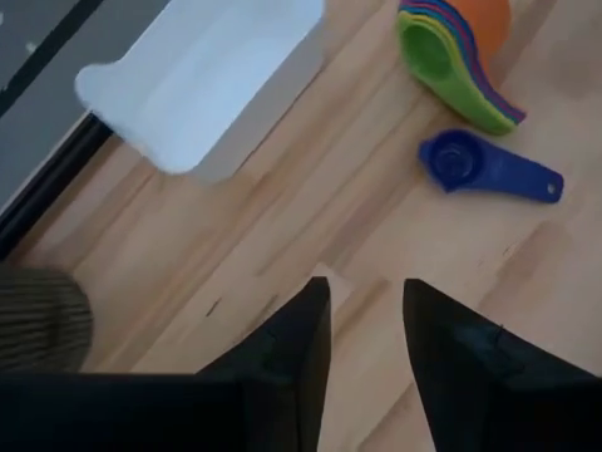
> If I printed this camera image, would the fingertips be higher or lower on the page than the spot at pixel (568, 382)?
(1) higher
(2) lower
(1) higher
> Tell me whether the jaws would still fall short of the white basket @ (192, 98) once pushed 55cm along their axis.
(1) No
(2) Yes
(1) No
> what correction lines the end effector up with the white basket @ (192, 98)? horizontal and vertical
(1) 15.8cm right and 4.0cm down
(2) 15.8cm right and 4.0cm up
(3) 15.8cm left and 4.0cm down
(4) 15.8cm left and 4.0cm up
(4) 15.8cm left and 4.0cm up
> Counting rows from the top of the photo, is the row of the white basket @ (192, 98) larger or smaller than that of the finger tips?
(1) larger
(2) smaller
(2) smaller
